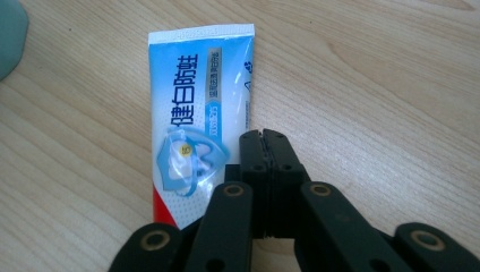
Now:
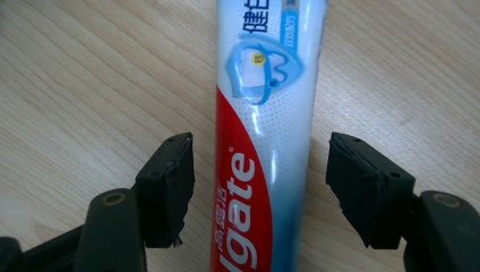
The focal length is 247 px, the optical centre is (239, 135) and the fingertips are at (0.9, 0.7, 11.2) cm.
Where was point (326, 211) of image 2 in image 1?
out of view
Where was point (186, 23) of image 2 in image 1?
[130, 116]
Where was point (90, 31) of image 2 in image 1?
[42, 132]
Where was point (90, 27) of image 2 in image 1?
[42, 128]
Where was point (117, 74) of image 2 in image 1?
[66, 170]
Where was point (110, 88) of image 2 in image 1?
[59, 185]
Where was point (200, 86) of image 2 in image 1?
[145, 174]
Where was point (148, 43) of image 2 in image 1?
[96, 138]
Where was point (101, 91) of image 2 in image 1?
[50, 188]
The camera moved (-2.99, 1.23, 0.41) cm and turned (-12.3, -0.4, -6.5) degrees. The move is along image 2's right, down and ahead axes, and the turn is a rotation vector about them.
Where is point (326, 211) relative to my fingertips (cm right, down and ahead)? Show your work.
In image 1: out of view, so can't triangulate
Depth by eye ≈ 12.5 cm
Right of the camera = (x - centre x) * depth / focal length = (326 - 239) * 12.5 / 247 = 4.4 cm
Down from the camera = (y - centre y) * depth / focal length = (211 - 135) * 12.5 / 247 = 3.8 cm
Offset = (right, down, depth) - fingertips = (4.4, 3.8, 12.5) - (0.9, 0.7, 11.2) = (3.5, 3.1, 1.3) cm
Is that point where the fingertips would close? no
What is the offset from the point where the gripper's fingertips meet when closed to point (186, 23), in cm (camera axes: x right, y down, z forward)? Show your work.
In image 1: (130, 116)
Lens distortion: small
With the camera's turn undone = (130, 116) rotated by (12.3, 0.4, 6.5) degrees = (133, 48)
Parallax in x = 133 - 186 = -53 px
Pixels from centre = 133 - 239 = -106 px
Depth = (focal length * move right - pixels from centre * move ahead) / parallax = (247 * (-2.99) - (-106) * 0.41) / (-53) = (-738.53 - (-43.46)) / (-53) = -695.07 / (-53) = 13.1 cm
Right of the camera = (x - centre x) * depth / focal length = (186 - 239) * 13.1 / 247 = -2.8 cm
Down from the camera = (y - centre y) * depth / focal length = (23 - 135) * 13.1 / 247 = -5.9 cm
Offset = (right, down, depth) - fingertips = (-2.8, -5.9, 13.1) - (0.9, 0.7, 11.2) = (-3.7, -6.6, 1.9) cm
Is that point where the fingertips would close? no
